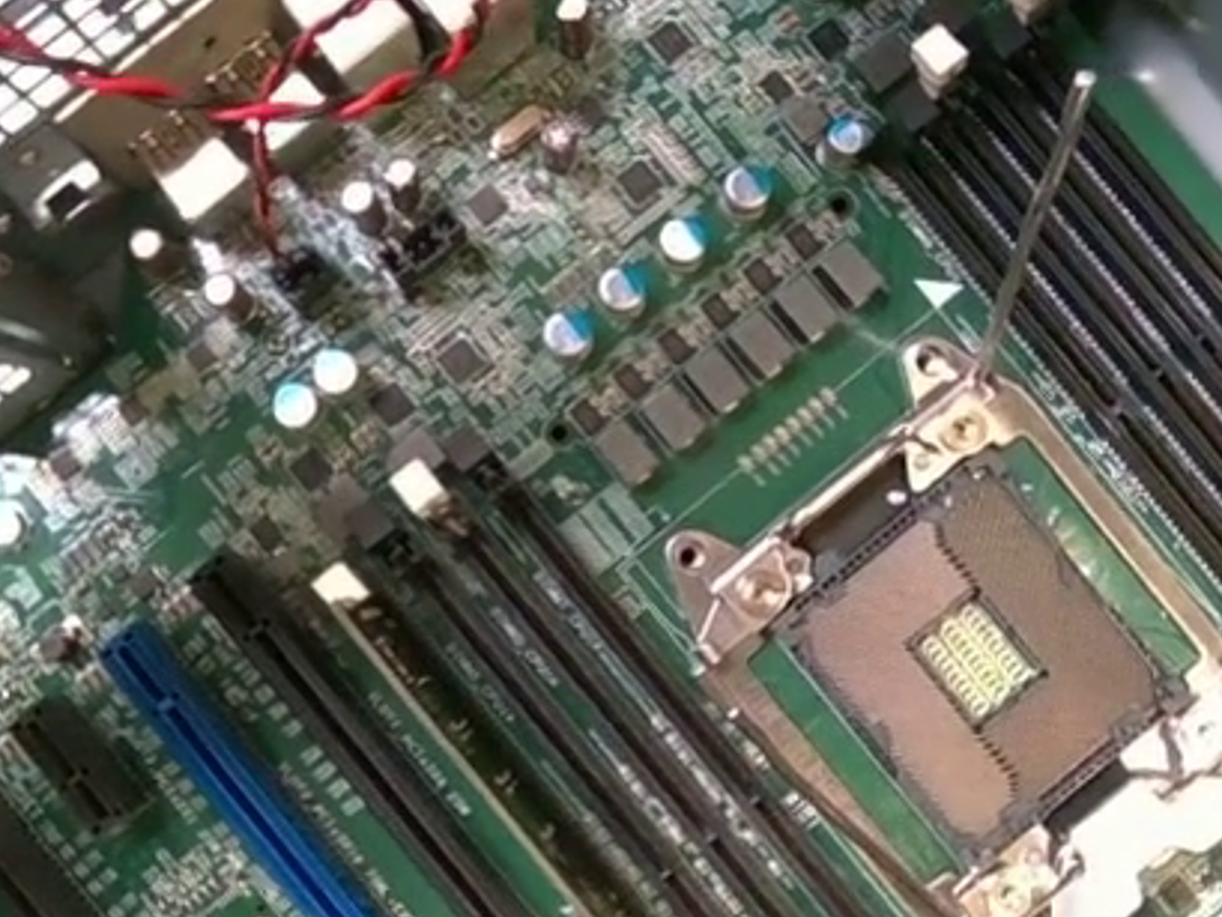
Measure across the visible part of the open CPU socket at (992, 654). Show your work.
Real size: about 7.8 cm
Endpoints: (811, 802), (1142, 532)
Size in pixels = sqrt((1142 - 811)^2 + (802 - 532)^2) = 427 px
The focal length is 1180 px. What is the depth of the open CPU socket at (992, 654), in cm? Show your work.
Depth = focal length * real size / size in pixels = 1180 * 7.8 / 427 = 21.6 cm
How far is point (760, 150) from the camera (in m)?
0.217
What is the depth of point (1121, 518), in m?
0.215
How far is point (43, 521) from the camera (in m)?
0.215
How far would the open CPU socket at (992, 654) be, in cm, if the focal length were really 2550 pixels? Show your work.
Depth = focal length * real size / size in pixels = 2550 * 7.8 / 427 = 46.6 cm
